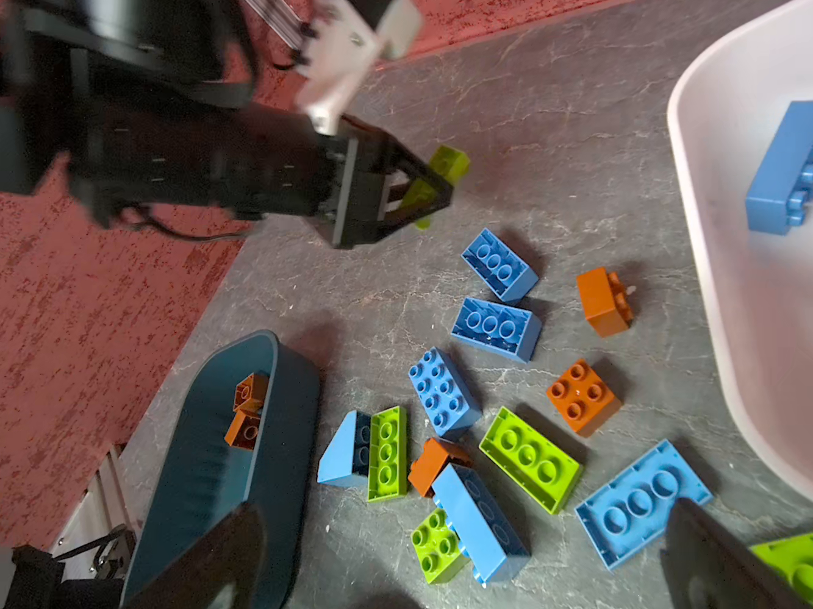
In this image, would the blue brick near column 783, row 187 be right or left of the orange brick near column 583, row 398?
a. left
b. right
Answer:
b.
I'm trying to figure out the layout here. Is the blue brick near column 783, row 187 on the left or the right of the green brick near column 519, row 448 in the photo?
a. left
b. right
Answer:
b.
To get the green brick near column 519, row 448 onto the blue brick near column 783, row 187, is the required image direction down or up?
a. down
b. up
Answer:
b.
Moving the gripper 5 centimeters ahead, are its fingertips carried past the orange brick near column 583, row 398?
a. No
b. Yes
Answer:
a.
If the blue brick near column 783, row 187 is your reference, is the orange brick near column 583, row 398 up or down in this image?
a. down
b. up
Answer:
a.
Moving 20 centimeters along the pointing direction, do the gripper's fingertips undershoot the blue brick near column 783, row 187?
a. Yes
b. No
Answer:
b.
